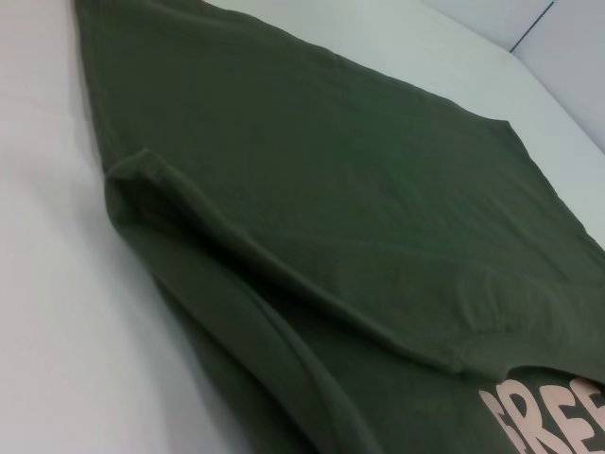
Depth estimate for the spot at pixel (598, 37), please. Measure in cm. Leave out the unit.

92.9

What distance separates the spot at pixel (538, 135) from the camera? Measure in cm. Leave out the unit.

75.8

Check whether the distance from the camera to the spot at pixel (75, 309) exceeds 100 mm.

yes

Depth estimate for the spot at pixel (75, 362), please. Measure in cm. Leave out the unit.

19.9

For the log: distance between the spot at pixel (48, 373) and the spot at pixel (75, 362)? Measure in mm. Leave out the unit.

10

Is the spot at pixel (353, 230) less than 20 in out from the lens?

yes

